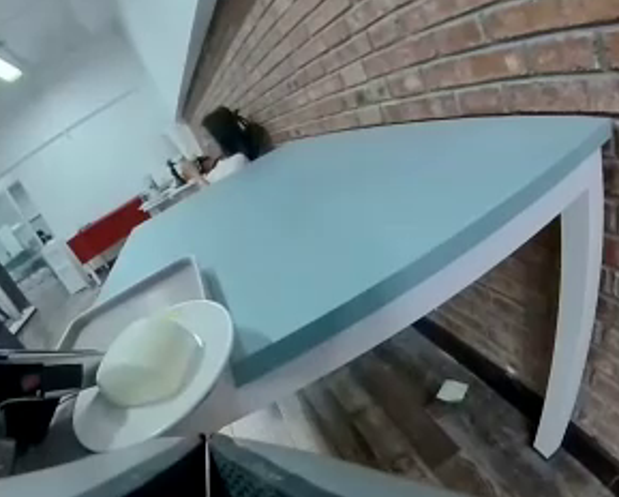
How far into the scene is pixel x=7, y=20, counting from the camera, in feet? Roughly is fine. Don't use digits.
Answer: six feet
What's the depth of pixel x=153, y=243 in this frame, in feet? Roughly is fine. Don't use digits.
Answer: three feet
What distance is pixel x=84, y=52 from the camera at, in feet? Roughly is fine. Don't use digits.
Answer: eleven feet
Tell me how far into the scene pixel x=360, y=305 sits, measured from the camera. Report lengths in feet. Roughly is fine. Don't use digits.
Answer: one foot
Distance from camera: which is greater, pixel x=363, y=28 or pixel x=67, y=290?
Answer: pixel x=67, y=290
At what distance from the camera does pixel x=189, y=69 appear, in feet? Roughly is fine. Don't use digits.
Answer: seven feet
